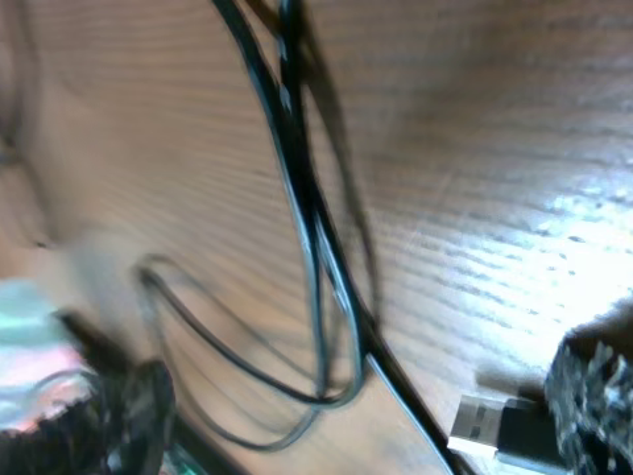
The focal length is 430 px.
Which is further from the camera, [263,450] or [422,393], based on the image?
[263,450]

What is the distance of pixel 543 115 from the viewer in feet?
0.239

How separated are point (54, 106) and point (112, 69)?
0.310ft

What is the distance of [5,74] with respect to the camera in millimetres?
290

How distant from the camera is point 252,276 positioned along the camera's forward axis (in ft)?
0.579

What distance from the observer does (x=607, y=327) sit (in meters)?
0.081

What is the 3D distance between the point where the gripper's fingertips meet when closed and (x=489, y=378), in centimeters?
4.1

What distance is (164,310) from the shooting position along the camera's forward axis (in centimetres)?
28.0

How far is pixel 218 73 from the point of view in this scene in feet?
0.438

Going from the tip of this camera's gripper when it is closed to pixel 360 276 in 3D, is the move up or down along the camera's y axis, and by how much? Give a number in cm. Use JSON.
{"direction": "up", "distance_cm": 2.3}

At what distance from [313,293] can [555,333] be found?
0.081m

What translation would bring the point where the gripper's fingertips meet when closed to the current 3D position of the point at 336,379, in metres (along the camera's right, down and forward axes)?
(0.001, 0.020, 0.071)

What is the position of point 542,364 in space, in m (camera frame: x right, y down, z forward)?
(0.053, 0.030, 0.096)

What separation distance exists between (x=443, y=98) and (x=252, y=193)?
8.1 centimetres

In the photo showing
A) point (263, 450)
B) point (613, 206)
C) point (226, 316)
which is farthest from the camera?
point (263, 450)

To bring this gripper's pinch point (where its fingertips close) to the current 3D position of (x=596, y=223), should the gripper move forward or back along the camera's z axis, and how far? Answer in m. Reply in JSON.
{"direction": "back", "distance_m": 0.021}

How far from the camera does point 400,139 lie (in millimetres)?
97

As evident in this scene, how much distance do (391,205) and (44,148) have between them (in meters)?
0.290

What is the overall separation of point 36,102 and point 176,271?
14.3 cm

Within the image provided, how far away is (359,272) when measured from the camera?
0.128m

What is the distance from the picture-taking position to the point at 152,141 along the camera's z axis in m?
0.186

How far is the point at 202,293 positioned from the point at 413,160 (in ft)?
0.510

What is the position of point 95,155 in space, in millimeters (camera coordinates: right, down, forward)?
(-119, -45, 241)

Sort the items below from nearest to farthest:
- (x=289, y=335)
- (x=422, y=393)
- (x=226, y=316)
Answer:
(x=422, y=393) < (x=289, y=335) < (x=226, y=316)

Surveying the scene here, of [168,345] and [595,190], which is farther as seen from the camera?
[168,345]

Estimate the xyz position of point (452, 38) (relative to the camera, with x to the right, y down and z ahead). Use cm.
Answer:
(2.6, -3.7, 7.8)

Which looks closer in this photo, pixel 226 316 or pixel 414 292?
pixel 414 292
